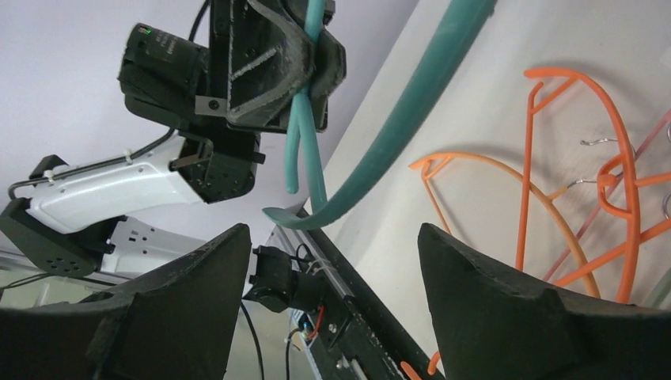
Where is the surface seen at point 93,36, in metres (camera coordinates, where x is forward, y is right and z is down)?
(0.595, -0.432, -0.270)

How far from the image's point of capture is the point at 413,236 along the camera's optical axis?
492 millimetres

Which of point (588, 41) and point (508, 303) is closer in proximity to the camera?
point (508, 303)

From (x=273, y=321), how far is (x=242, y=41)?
61.0 centimetres

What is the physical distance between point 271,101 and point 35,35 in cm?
66.2

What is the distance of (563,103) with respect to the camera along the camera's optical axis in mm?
384

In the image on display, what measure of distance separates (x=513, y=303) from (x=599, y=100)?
1.271ft

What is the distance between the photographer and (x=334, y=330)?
1.743ft

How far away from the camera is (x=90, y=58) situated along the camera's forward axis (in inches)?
23.78

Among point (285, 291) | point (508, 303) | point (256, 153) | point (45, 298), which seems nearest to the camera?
point (508, 303)

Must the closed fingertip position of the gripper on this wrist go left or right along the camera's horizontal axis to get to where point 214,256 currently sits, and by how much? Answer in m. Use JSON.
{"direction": "left", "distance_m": 0.036}

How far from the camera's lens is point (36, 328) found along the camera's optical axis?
44 millimetres

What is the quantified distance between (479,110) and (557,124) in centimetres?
11.9

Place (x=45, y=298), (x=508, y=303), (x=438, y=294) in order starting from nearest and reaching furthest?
(x=508, y=303)
(x=438, y=294)
(x=45, y=298)

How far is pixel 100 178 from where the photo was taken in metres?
0.343

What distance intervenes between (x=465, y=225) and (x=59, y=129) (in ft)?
2.352

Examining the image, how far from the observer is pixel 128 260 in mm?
431

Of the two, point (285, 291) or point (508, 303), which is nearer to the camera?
point (508, 303)

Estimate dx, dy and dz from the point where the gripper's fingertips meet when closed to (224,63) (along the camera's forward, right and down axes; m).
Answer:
(0.058, -0.068, -0.094)

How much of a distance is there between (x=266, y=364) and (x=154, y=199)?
41.3 centimetres

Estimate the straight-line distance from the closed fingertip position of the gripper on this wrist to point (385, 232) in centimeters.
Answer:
40.3

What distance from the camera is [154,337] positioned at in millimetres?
70

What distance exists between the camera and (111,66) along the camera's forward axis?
2.032 ft

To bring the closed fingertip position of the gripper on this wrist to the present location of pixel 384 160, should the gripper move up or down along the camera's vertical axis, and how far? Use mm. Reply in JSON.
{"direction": "up", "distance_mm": 25}

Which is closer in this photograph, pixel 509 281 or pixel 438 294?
pixel 509 281

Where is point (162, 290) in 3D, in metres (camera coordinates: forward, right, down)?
(0.076, -0.040, 0.023)

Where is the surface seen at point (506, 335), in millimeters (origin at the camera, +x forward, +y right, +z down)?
(73, 36, 31)
